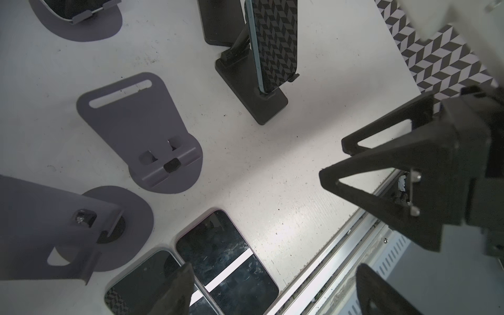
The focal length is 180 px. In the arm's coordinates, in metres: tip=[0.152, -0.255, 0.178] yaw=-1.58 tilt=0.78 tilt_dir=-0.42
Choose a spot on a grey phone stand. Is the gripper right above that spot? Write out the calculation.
Grey phone stand: pixel (97, 225)
Where the gripper would land: (223, 235)
Error right in the image ≈ -0.115 m
Error up in the image ≈ 0.018 m
Image right, in the arm's axes = (cos(yaw), sin(yaw)) = (cos(-1.58), sin(-1.58)) = (-0.009, -1.000)
Image up, in the arm's axes = (-sin(yaw), cos(yaw)) = (1.000, -0.009)
Move = error right * image right + error up * image up = -0.115 * (-0.009, -1.000) + 0.018 * (1.000, -0.009) = (0.019, 0.115) m
Goal = tip + move = (0.152, -0.255) + (0.019, 0.115) = (0.171, -0.140) m
Distance to move = sqrt(0.019^2 + 0.115^2) = 0.117 m
Lined up (within 0.02 m)? 0.117 >= 0.02, so no
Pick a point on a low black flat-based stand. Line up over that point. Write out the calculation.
Low black flat-based stand: pixel (223, 22)
Where the gripper would land: (223, 235)
Error right in the image ≈ -0.020 m
Error up in the image ≈ 0.319 m
Image right, in the arm's axes = (cos(yaw), sin(yaw)) = (cos(-1.58), sin(-1.58)) = (-0.009, -1.000)
Image up, in the arm's axes = (-sin(yaw), cos(yaw)) = (1.000, -0.009)
Move = error right * image right + error up * image up = -0.020 * (-0.009, -1.000) + 0.319 * (1.000, -0.009) = (0.319, 0.017) m
Goal = tip + move = (0.152, -0.255) + (0.319, 0.017) = (0.471, -0.238) m
Distance to move = sqrt(0.319^2 + 0.017^2) = 0.319 m
Lined up before moving (within 0.02 m)? 0.319 >= 0.02, so no
